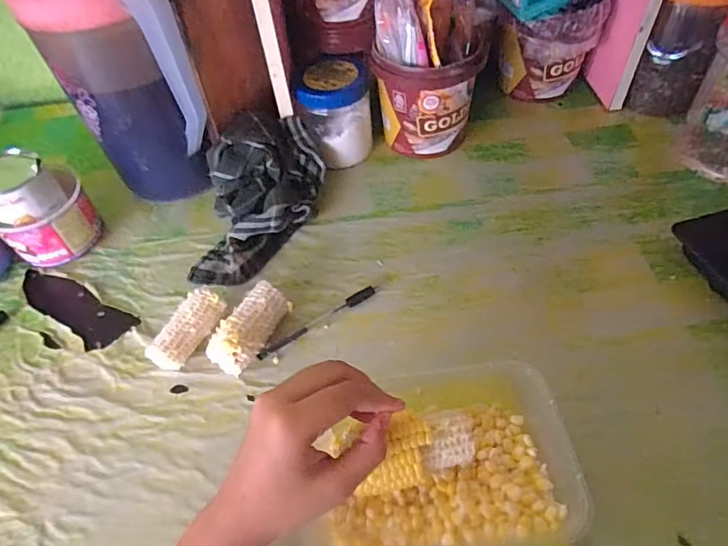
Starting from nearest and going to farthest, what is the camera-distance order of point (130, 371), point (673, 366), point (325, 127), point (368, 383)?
1. point (368, 383)
2. point (673, 366)
3. point (130, 371)
4. point (325, 127)

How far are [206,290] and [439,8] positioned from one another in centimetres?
41.0

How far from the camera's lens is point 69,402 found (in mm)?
449

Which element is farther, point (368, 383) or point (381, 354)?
point (381, 354)

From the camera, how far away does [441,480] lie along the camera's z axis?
33.4cm

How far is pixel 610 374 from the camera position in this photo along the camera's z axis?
1.378 feet

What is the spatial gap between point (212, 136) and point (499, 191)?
0.336 meters

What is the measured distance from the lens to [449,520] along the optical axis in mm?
314

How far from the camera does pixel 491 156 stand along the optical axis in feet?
2.028

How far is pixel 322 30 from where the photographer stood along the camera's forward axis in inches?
23.81

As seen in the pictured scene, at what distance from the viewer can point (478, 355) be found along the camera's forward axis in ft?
1.405

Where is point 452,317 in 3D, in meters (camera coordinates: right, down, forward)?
(0.083, 0.042, 0.458)

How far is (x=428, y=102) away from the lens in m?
0.560

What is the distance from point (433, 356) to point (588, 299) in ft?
0.532

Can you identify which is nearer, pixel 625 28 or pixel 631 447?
pixel 631 447

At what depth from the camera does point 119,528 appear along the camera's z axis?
373mm

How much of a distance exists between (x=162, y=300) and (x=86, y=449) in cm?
16.0

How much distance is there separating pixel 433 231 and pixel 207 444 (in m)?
0.312

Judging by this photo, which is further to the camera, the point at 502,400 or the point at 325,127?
the point at 325,127

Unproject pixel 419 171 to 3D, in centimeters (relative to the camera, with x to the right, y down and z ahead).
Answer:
(7.0, -12.8, 61.5)

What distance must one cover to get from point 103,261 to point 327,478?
1.381ft

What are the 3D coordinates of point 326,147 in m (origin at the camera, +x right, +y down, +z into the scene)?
(-0.046, -0.154, 0.595)

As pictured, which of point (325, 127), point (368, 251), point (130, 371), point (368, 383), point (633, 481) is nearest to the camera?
point (368, 383)
